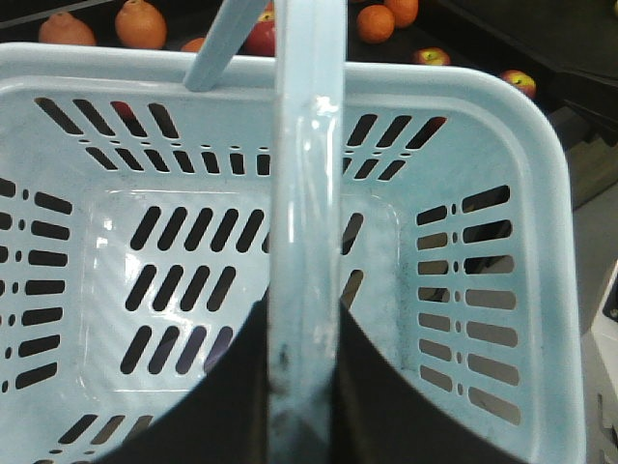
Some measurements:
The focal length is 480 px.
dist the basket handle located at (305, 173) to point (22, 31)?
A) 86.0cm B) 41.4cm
A) 86.0cm
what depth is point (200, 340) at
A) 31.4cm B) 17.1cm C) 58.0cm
A) 31.4cm
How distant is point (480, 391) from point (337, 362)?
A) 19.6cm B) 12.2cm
A) 19.6cm
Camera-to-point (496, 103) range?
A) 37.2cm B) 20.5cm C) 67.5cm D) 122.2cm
B) 20.5cm
